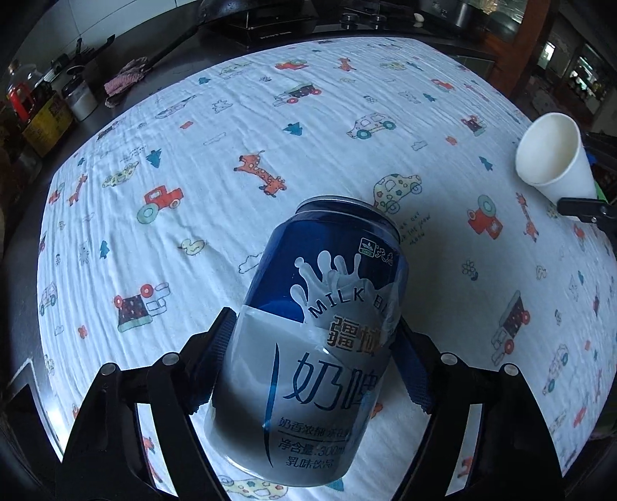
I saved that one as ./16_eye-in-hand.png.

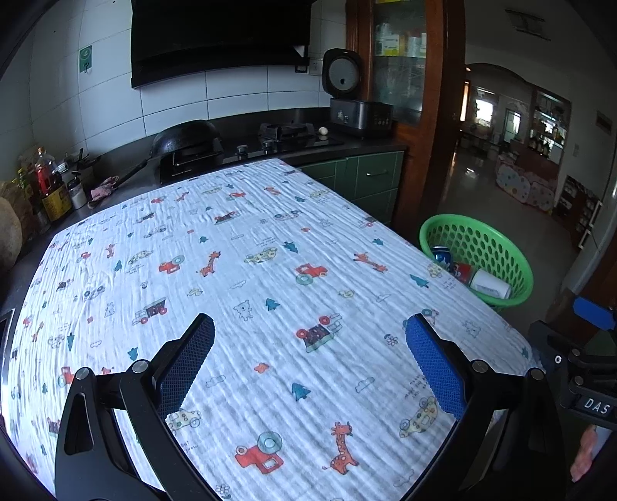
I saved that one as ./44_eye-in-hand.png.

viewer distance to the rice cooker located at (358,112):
96.8 cm
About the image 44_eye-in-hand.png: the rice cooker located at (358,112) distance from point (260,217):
85.9 cm
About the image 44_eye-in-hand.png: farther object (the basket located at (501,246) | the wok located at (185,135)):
the wok
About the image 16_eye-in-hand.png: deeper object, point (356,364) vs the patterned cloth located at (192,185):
the patterned cloth located at (192,185)
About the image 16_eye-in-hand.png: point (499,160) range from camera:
18.3 cm
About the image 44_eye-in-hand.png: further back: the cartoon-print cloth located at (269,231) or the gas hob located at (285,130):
the gas hob
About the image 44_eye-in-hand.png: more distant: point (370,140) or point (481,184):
point (481,184)
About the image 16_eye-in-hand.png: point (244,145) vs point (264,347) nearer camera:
point (264,347)
